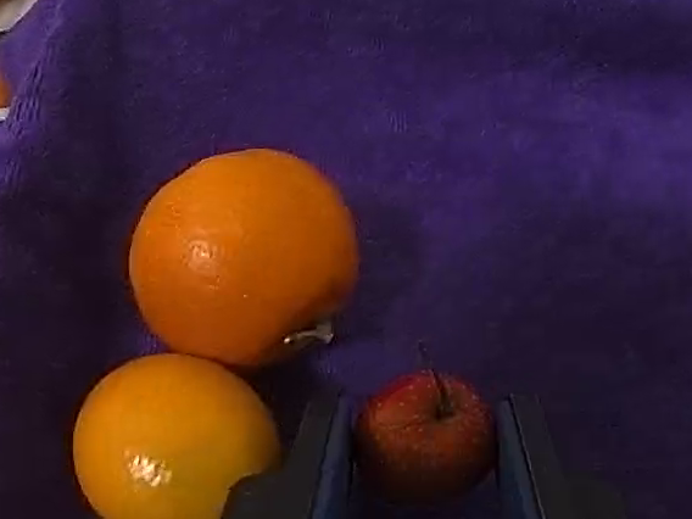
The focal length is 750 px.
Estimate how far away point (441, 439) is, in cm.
11.2
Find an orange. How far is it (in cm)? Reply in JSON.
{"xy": [247, 250], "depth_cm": 12.1}
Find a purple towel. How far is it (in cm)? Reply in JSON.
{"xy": [687, 217], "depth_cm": 19.3}
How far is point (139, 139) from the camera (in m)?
0.167
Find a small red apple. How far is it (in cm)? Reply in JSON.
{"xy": [423, 436], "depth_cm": 11.2}
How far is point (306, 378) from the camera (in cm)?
14.5
